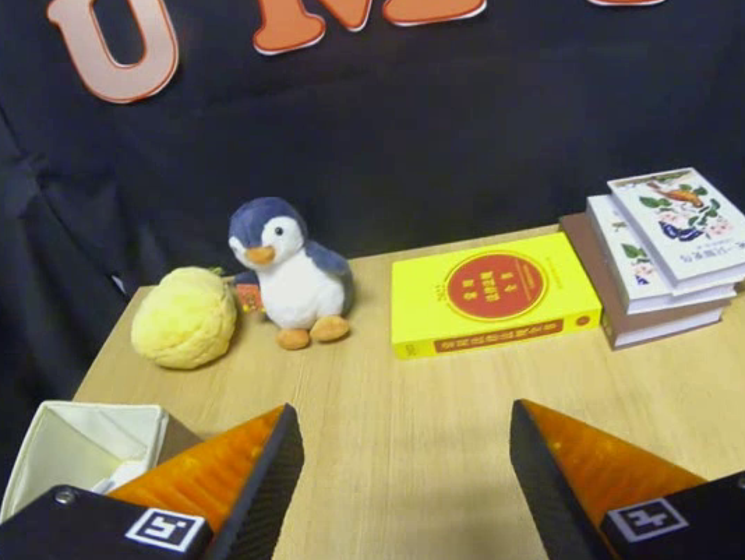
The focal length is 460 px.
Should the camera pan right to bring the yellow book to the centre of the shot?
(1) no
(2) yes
2
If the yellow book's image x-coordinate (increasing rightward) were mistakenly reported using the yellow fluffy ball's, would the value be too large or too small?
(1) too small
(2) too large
1
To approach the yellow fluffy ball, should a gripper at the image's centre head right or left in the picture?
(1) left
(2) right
1
